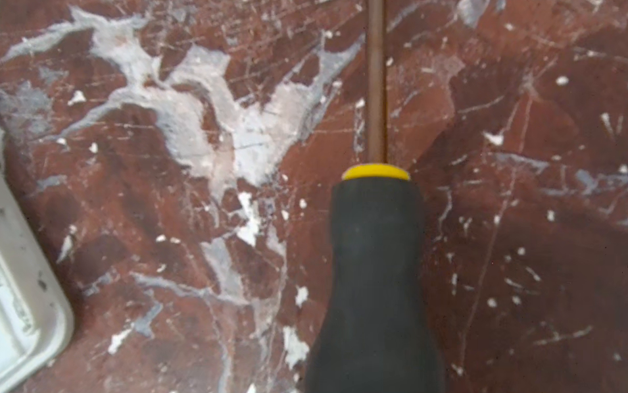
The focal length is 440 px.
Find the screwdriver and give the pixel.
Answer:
[377,349]

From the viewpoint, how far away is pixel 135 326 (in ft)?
0.400

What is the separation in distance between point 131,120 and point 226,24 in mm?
35

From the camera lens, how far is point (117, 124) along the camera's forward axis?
127 mm

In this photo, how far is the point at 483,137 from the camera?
106 mm

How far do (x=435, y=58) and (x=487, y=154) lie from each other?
2.6 centimetres

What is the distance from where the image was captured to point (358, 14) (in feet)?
0.376

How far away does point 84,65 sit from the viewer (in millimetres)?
130

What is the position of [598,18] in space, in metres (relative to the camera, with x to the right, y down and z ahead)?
(0.070, -0.041, 0.102)

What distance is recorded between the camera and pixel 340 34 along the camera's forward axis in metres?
0.115

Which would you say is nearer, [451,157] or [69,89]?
[451,157]

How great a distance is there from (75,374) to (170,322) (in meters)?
0.029

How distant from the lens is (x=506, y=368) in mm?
101

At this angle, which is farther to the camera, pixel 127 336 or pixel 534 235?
pixel 127 336

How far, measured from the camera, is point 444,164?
0.107m

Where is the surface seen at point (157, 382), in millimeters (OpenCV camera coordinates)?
(-39, 44, 119)
